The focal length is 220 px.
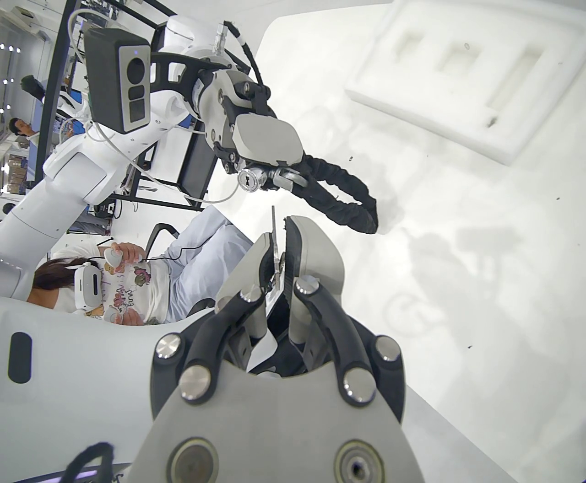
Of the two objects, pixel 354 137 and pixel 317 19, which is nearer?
pixel 354 137

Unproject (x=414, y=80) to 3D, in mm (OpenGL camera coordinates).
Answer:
(214, 250, -340)

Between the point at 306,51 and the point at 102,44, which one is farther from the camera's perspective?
the point at 306,51

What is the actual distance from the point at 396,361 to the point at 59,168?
1.841 ft

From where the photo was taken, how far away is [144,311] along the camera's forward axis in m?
0.85

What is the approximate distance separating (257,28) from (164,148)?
1868mm

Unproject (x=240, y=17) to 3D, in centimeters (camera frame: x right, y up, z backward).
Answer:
(-36.1, 178.0, -170.4)

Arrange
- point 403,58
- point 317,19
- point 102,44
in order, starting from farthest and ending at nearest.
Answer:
point 317,19, point 403,58, point 102,44

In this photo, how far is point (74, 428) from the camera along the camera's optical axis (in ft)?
0.66

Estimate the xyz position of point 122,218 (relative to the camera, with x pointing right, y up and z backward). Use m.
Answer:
(-2.691, 0.223, -3.565)

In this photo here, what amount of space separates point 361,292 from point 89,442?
42.1cm

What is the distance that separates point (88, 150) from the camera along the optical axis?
0.37 meters

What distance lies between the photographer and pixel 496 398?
266mm

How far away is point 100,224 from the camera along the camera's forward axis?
364.9 centimetres

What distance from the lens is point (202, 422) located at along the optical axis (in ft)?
0.16

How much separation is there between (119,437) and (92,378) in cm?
7.9

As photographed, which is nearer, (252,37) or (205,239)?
(205,239)

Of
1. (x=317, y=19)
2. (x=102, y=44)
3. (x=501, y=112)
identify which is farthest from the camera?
(x=317, y=19)

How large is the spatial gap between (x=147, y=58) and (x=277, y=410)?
0.23 meters

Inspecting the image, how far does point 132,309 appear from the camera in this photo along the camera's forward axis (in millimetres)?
819

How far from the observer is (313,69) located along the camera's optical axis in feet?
1.69

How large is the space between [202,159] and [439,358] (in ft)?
4.32

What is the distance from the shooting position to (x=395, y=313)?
367 mm
